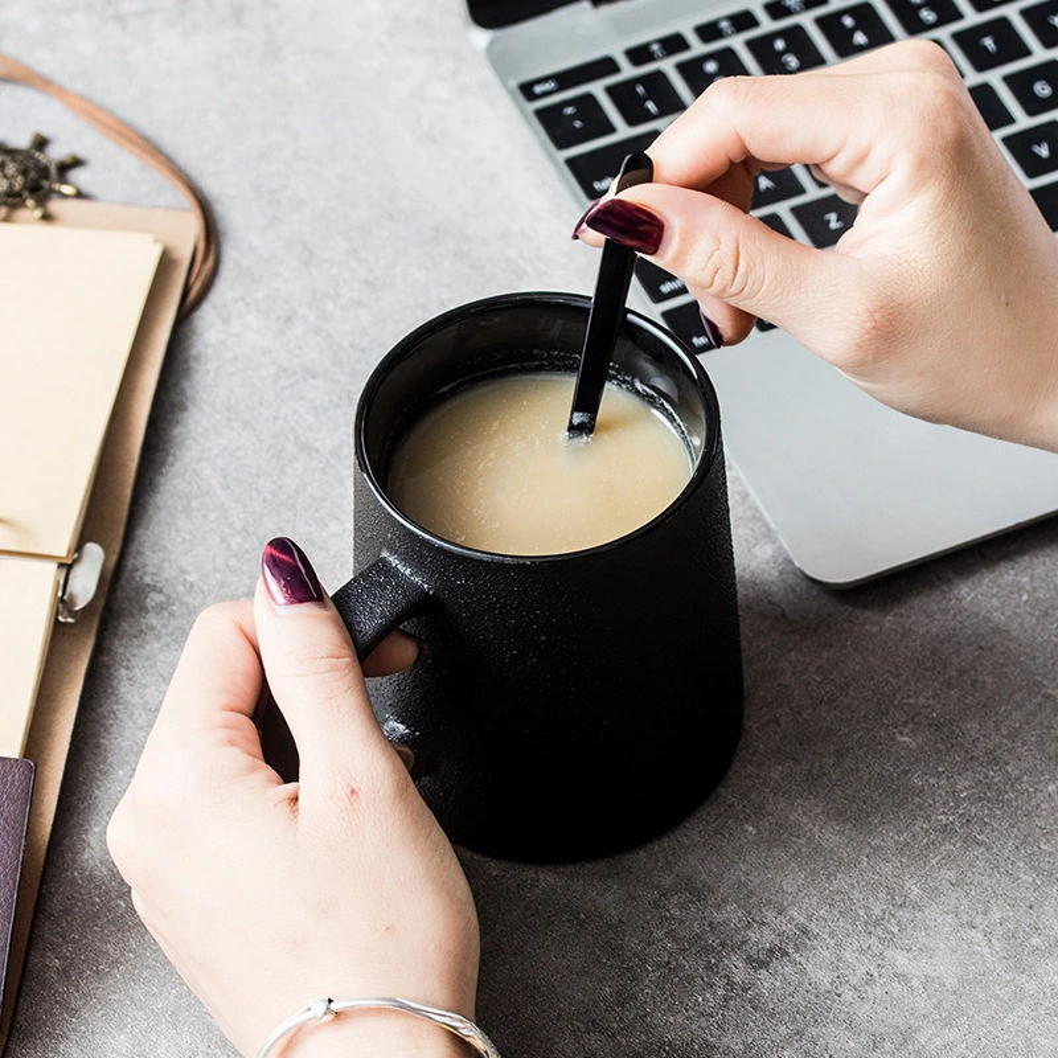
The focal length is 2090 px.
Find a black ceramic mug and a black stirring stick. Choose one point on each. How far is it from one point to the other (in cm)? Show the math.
Black ceramic mug: pixel (556, 631), depth ≈ 41.4 cm
Black stirring stick: pixel (606, 312), depth ≈ 43.8 cm
Offset across the image ≈ 6.7 cm
Depth offset = 43.8 - 41.4 = 2.4 cm
Total distance = √(offset across the image² + depth offset²) = √(6.7² + 2.4²) = 7.1 cm
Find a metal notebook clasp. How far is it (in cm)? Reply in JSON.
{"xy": [80, 582], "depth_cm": 50.9}
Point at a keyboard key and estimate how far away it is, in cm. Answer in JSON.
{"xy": [569, 78], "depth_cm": 60.5}
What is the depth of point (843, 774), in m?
0.487
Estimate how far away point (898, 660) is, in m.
0.504
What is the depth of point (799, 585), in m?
0.520
